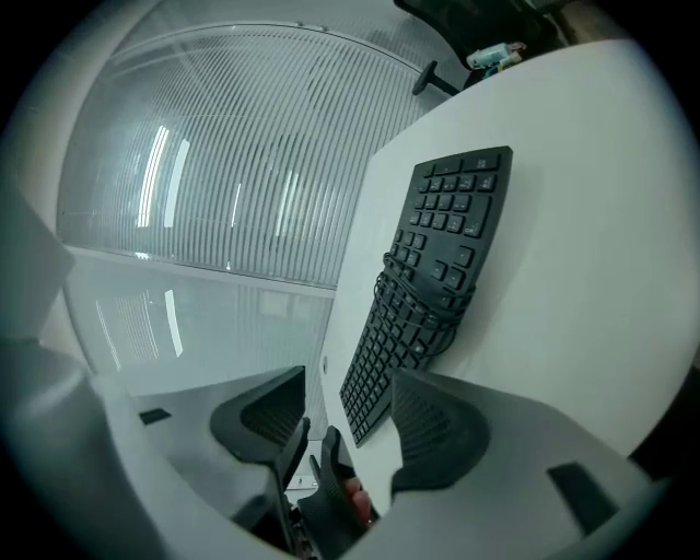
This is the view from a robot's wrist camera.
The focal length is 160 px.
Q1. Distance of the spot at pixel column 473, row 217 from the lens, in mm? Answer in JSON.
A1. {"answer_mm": 107}

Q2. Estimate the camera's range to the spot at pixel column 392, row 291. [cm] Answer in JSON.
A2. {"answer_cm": 19.4}

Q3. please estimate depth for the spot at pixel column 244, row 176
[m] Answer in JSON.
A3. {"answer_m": 0.391}

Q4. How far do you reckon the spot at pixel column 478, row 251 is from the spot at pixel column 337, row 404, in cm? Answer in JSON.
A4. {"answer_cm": 49.0}

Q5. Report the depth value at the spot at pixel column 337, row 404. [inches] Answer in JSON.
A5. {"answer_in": 15.9}

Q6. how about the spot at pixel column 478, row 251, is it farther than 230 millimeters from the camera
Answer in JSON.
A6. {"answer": false}

